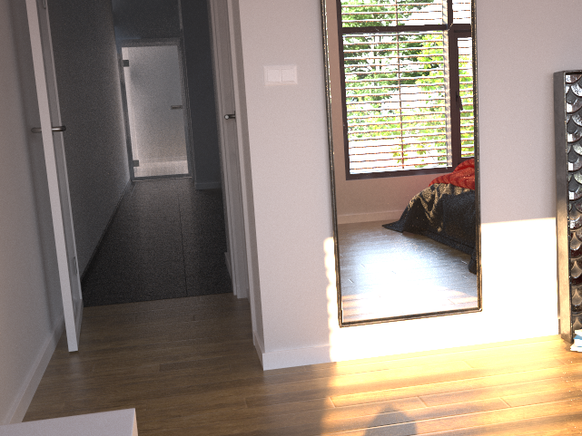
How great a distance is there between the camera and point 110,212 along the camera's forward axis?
331 inches

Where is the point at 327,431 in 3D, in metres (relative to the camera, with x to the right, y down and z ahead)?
(0.13, 0.77, 2.86)

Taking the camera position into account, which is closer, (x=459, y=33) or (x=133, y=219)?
(x=459, y=33)

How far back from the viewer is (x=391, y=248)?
3.58 meters

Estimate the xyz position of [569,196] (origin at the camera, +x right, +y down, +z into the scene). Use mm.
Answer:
(1262, -100, 3563)

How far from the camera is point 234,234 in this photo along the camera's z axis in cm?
484

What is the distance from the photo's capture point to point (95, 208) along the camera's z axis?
698 cm

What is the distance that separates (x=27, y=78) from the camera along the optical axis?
422 centimetres

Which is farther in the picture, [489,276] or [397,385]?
[489,276]

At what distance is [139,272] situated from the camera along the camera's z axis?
5.85m

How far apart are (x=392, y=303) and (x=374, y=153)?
0.68 meters

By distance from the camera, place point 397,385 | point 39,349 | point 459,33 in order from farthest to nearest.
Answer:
point 39,349
point 459,33
point 397,385

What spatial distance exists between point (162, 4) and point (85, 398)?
981 cm

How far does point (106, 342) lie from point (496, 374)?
6.58ft

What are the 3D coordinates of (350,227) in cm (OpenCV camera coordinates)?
(27, 4, 354)

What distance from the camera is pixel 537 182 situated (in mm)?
3650

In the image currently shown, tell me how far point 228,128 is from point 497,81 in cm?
175

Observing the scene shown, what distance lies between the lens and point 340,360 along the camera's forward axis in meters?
3.62

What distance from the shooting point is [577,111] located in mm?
3534

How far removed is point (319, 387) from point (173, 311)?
1.61 m

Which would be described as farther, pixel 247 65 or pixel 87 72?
pixel 87 72

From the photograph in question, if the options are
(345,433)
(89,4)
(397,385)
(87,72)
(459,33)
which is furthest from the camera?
(89,4)

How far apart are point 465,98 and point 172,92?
31.1 ft
